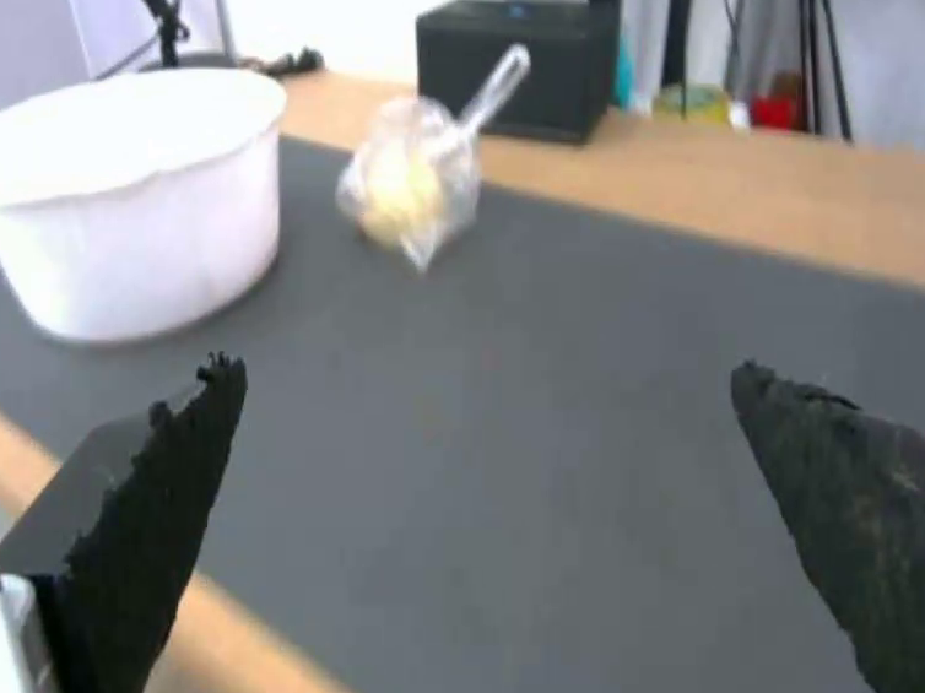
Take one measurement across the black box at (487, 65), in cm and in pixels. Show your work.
True span ≈ 22.6 cm
Edge pixels: (417, 60), (614, 74)
Span in pixels = √((614 − 417)² + (74 − 60)²) = 197 px
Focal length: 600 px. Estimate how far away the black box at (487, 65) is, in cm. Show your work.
Distance = focal length × true span / span in pixels = 600 × 22.6 / 197 = 68.8 cm
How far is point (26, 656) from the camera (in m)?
0.065
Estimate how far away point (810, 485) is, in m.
0.100
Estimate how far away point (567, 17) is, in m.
0.649
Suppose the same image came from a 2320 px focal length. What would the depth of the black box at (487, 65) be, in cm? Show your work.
Distance = focal length × true span / span in pixels = 2320 × 22.6 / 197 = 266.2 cm
